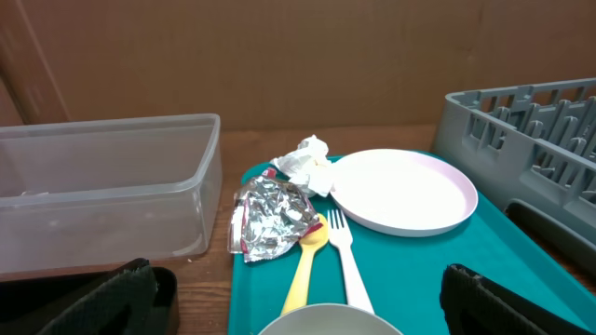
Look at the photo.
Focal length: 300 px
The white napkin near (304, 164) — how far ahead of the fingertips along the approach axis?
~10.7 inches
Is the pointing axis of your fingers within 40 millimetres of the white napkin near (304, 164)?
no
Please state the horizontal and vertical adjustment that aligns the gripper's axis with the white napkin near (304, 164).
right: 0.3 inches, down: 3.6 inches
